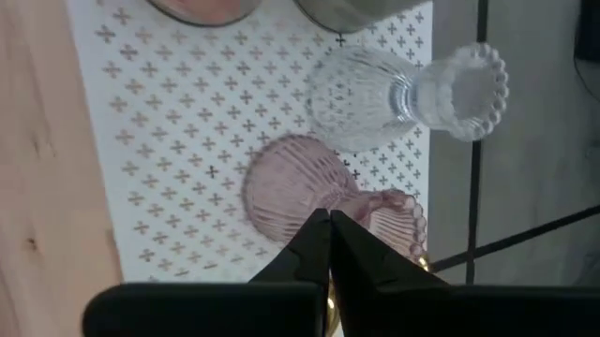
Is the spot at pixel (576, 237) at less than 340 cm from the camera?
Yes

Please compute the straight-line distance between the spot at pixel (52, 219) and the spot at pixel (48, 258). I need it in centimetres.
Approximately 3.5 cm

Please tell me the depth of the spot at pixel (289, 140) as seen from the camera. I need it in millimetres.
Approximately 187 mm

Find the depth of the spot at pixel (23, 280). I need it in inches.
Approximately 10.0 in

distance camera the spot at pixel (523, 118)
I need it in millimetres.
Approximately 1871 mm

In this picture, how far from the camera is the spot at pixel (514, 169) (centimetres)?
Approximately 191.2 cm

